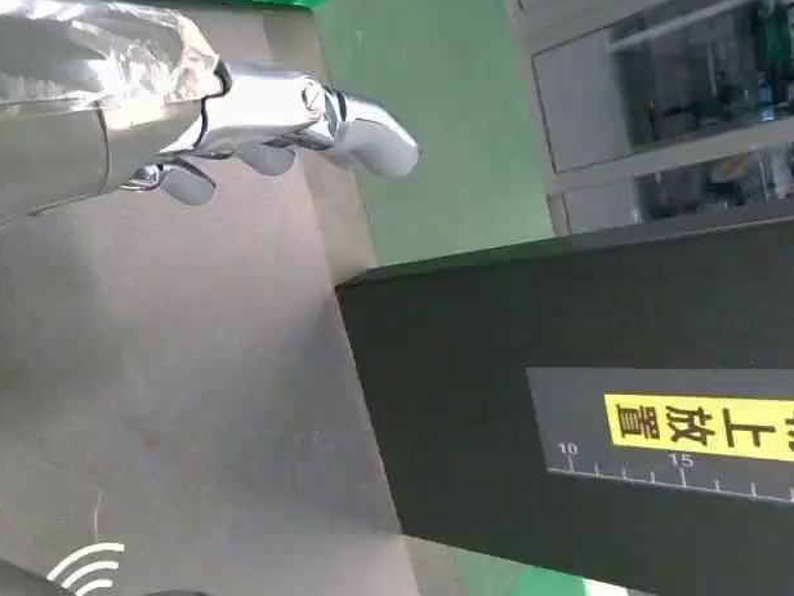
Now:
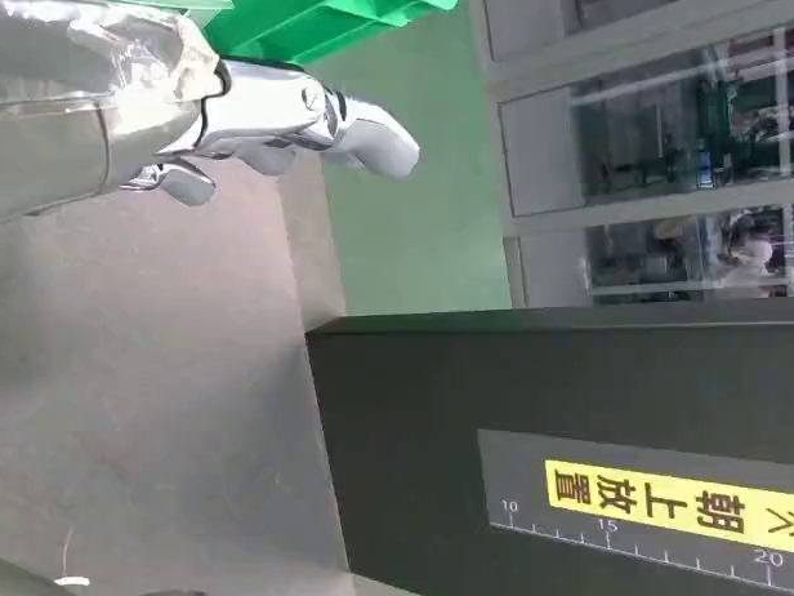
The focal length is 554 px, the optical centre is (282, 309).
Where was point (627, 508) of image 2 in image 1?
[703, 440]
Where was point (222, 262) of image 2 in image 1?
[239, 214]
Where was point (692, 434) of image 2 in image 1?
[777, 347]
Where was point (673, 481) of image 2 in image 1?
[756, 404]
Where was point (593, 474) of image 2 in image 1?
[661, 404]
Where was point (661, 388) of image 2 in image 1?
[735, 300]
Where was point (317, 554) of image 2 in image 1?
[364, 517]
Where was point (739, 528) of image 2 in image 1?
out of view
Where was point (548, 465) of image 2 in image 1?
[608, 399]
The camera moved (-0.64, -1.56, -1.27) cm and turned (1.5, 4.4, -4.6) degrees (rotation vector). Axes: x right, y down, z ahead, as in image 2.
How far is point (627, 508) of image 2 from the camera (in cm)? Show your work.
Match in image 1: (703, 440)
Lens distortion: small
Without the rotation = (703, 440) rotated by (-1.5, -4.4, 4.6) degrees = (631, 478)
Shift in y = 478 - 508 = -30 px
Pixels from centre = 478 - 309 = 169 px
Depth = (focal length * move down - pixels from centre * move ahead) / shift = (554 * (-1.56) - 169 * (-1.27)) / (-30) = (-864.24 - (-214.63)) / (-30) = -649.61 / (-30) = 21.7 cm
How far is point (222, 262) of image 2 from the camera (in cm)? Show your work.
Match in image 1: (239, 214)
Lens distortion: small
Without the rotation = (239, 214) rotated by (-1.5, -4.4, 4.6) degrees = (203, 223)
Shift in y = 223 - 262 = -39 px
Pixels from centre = 223 - 309 = -86 px
Depth = (focal length * move down - pixels from centre * move ahead) / shift = (554 * (-1.56) - (-86) * (-1.27)) / (-39) = (-864.24 - 109.22) / (-39) = -973.46 / (-39) = 25.0 cm
